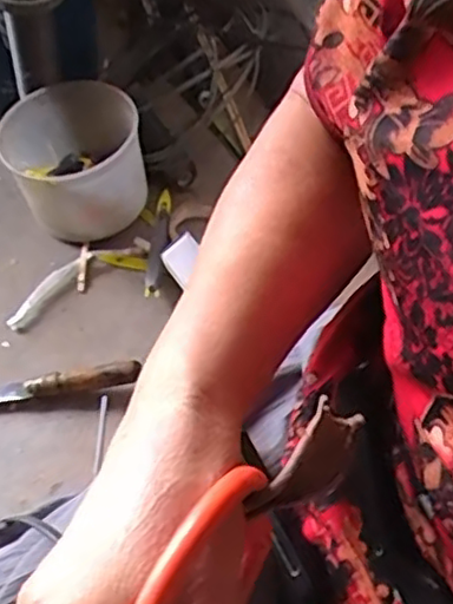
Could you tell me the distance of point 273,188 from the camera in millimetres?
332

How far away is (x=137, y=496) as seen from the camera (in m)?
0.228

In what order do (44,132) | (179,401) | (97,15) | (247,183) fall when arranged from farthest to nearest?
(97,15)
(44,132)
(247,183)
(179,401)

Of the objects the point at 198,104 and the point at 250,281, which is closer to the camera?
the point at 250,281

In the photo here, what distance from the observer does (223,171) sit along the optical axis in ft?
3.224

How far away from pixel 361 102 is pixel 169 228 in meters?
0.663

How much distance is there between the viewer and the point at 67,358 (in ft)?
2.613

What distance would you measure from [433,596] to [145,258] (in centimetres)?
65.1

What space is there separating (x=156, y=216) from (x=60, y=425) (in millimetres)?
291

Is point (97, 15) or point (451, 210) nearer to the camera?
point (451, 210)

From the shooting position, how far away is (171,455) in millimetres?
234

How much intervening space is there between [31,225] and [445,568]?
0.751 m

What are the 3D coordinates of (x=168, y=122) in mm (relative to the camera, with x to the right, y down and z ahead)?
(-72, -218, 931)

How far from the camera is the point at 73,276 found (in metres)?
0.861

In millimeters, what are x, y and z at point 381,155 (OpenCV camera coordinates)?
(50, -46, 242)

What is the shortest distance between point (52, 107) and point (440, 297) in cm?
73.8

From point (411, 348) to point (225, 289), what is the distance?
7.5 centimetres

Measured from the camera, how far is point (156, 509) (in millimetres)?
221

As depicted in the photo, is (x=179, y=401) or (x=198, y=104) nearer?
(x=179, y=401)

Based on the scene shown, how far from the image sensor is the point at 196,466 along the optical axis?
232mm

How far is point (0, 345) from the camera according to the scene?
0.820m

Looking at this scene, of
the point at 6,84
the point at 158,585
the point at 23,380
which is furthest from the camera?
the point at 6,84

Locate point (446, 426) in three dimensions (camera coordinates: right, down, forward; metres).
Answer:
(0.078, 0.044, 0.260)
